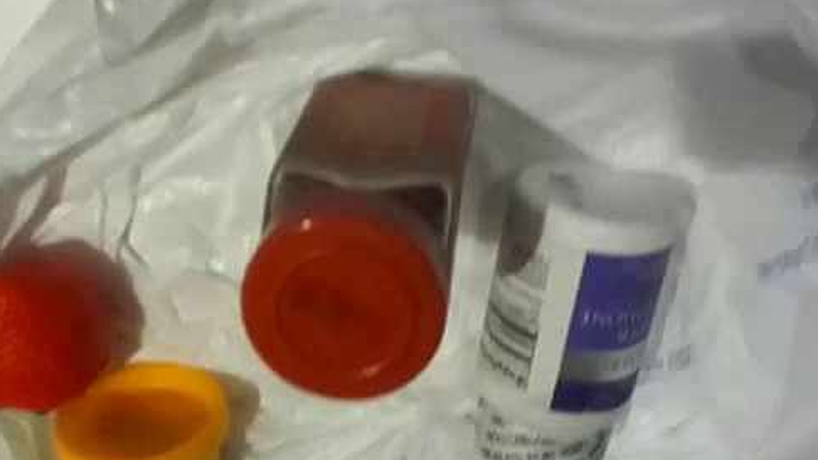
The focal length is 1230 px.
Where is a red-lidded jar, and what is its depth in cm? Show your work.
Pixel: (350, 267)
Endpoints: (264, 223), (451, 247)
Size in pixels = √((451 − 264)² + (247 − 223)²) = 189 px
Real size ≈ 4.0 cm
Depth = focal length × real size / size in pixels = 1230 × 4.0 / 189 = 26.0 cm
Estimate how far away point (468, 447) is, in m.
0.394
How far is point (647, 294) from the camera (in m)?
0.333
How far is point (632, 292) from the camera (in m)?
0.328
